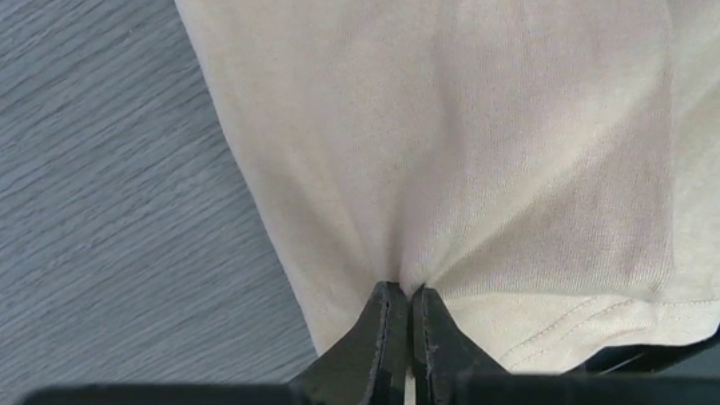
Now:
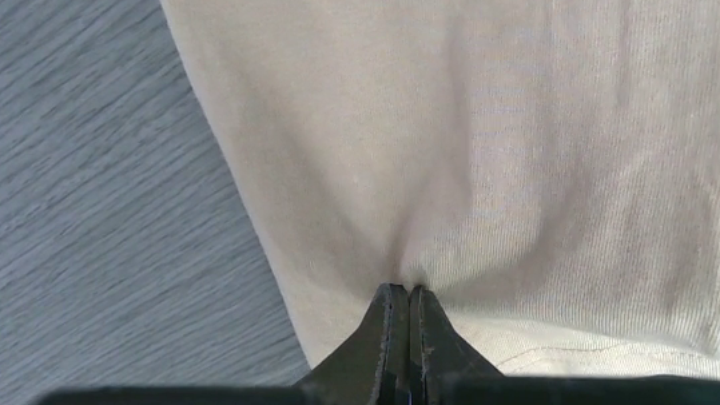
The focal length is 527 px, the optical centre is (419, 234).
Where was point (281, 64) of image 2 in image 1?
[298, 137]
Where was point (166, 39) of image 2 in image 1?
[206, 115]
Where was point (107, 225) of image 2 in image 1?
[140, 262]
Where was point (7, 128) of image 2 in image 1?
[67, 181]
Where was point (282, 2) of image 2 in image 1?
[302, 90]
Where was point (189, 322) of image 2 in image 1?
[202, 349]
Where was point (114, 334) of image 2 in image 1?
[135, 359]
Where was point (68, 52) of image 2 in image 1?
[126, 123]
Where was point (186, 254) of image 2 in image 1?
[205, 289]
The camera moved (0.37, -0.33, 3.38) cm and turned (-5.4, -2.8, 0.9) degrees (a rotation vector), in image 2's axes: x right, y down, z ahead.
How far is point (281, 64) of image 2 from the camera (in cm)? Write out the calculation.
Same point in image 1: (298, 137)
Lens distortion: small
With the camera's turn undone = (298, 137) rotated by (5.4, 2.8, -0.9) degrees = (321, 88)
Parallax in x = 321 - 281 = 40 px
Pixels from centre = 321 - 419 = -98 px
Depth = (focal length * move right - pixels from centre * move ahead) / parallax = (527 * 0.37 - (-98) * 3.38) / 40 = (194.99 - (-331.24)) / 40 = 526.23 / 40 = 13.2 cm
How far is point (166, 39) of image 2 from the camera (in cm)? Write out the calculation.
Same point in image 1: (206, 115)
Lens distortion: small
With the camera's turn undone = (206, 115) rotated by (5.4, 2.8, -0.9) degrees = (228, 67)
Parallax in x = 228 - 166 = 62 px
Pixels from centre = 228 - 419 = -191 px
Depth = (focal length * move right - pixels from centre * move ahead) / parallax = (527 * 0.37 - (-191) * 3.38) / 62 = (194.99 - (-645.58)) / 62 = 840.57 / 62 = 13.6 cm
